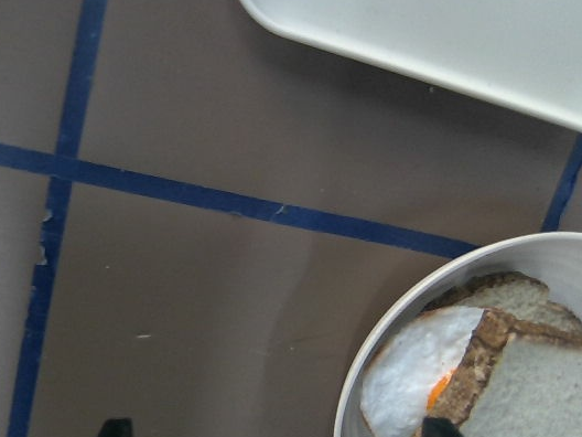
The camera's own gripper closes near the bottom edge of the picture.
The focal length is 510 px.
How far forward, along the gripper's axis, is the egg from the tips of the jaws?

68 mm

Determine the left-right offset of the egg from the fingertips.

right by 67 mm

